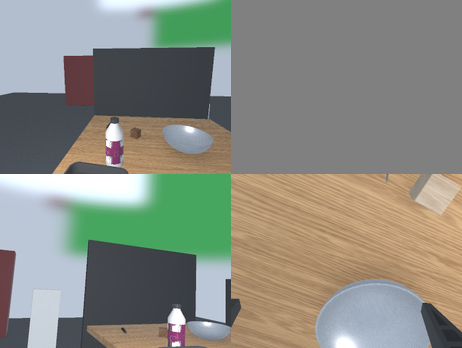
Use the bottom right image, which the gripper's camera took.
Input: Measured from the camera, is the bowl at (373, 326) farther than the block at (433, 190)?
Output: yes
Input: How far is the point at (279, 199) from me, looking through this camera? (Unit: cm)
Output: 36.9cm from the camera.
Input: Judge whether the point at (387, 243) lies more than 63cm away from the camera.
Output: no
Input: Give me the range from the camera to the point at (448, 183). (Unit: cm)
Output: 31.5cm.
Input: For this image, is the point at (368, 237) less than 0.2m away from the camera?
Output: no
